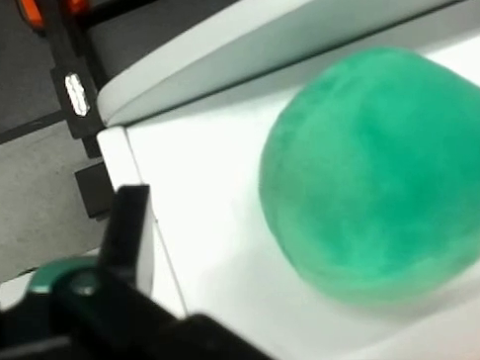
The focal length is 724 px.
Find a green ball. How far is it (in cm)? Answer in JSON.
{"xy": [395, 175], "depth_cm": 16.1}
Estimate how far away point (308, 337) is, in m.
0.212
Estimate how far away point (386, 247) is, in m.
0.162
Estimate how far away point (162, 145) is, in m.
0.229
